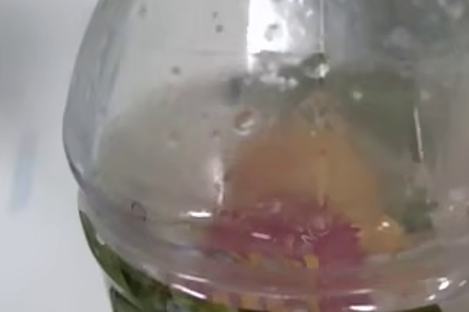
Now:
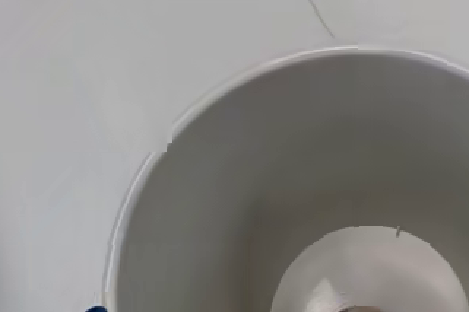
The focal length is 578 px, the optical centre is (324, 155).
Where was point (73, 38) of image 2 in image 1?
out of view
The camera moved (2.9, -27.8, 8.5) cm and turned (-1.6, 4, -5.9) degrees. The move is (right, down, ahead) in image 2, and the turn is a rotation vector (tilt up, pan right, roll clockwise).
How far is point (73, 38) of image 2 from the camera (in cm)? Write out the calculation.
Match in image 1: out of view, so can't triangulate
Depth ≈ 57.8 cm
